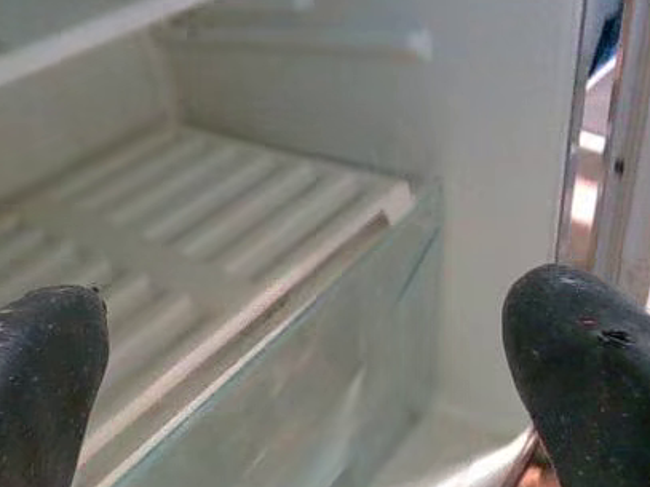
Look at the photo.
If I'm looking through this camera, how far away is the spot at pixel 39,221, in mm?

436 mm.

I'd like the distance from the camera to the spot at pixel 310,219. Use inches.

Approximately 15.8 in.

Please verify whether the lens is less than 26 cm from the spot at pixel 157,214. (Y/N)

N

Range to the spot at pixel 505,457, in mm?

Depth: 532 mm.

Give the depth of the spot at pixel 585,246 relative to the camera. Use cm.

Its depth is about 43.3 cm.

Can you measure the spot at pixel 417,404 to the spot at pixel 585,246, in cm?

Roughly 20.2 cm.

